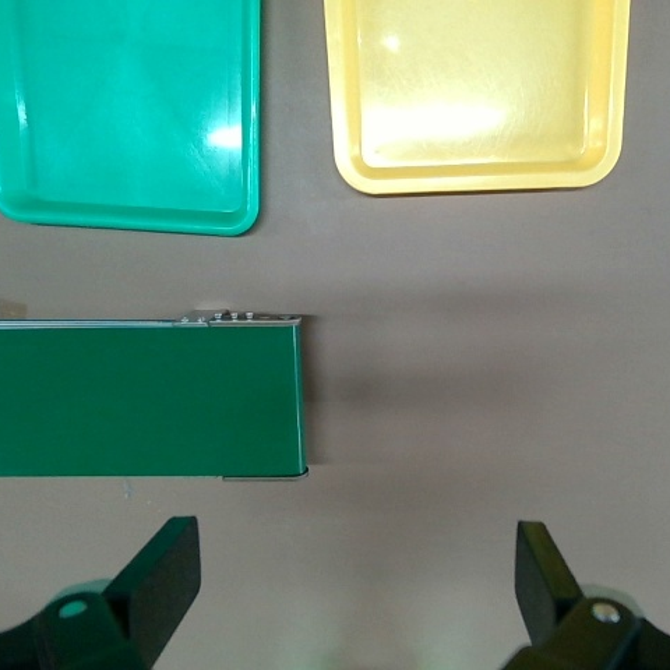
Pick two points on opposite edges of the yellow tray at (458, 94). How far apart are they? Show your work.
Actual size ≈ 26.7 cm
Opposite edges: (331, 97), (623, 97)
Size in the image = 623 - 331 = 292 px
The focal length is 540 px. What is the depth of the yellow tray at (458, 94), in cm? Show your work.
Distance from the camera = focal length × actual size / size in the image = 540 × 26.7 / 292 = 49.4 cm
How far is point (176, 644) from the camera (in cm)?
65.6
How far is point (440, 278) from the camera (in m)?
0.549
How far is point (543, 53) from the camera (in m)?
0.498
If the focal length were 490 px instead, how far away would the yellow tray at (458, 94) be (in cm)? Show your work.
Distance from the camera = focal length × actual size / size in the image = 490 × 26.7 / 292 = 44.8 cm
